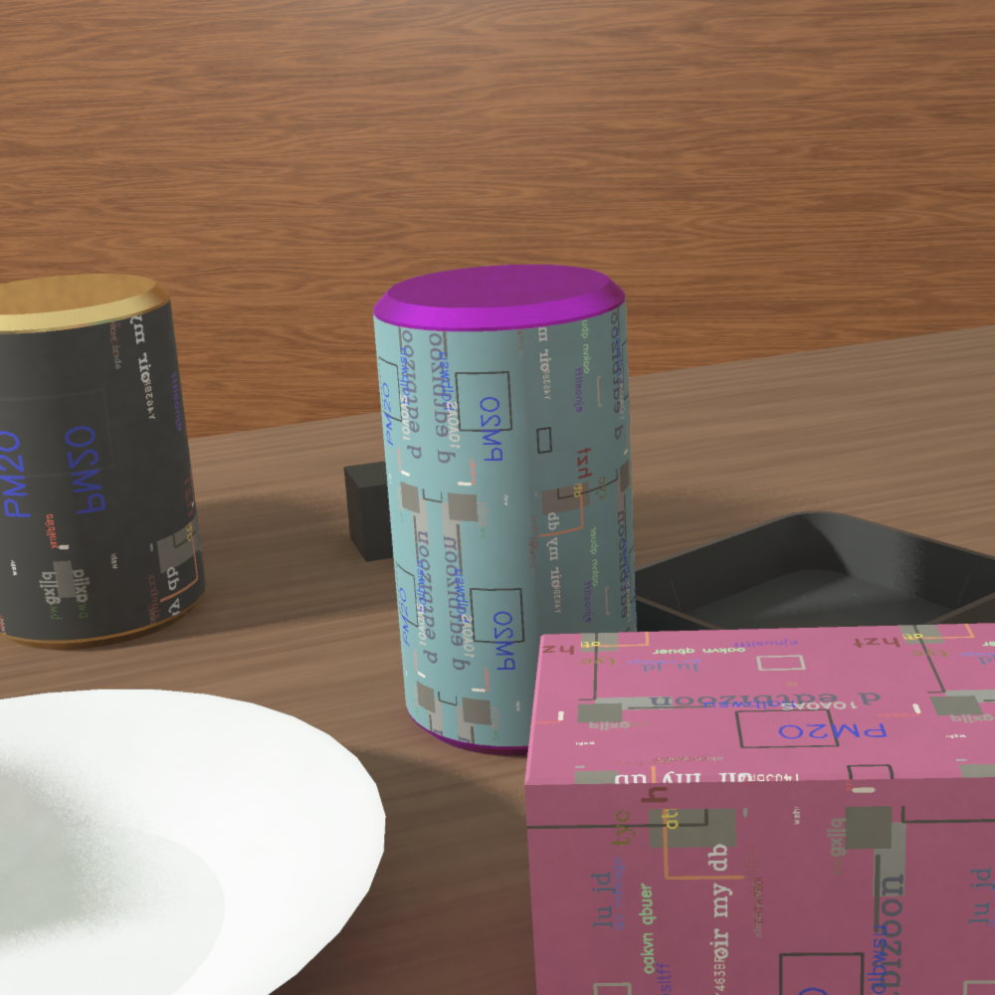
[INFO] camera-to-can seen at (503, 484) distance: 0.39 metres.
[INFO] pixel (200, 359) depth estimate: 3.28 metres.
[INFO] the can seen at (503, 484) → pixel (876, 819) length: 0.15 metres.
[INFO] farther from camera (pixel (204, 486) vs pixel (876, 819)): Pixel (204, 486).
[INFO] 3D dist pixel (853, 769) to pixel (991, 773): 0.02 metres.
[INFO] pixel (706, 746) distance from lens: 0.29 metres.
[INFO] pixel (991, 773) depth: 0.27 metres.
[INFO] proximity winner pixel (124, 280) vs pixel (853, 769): Pixel (853, 769).
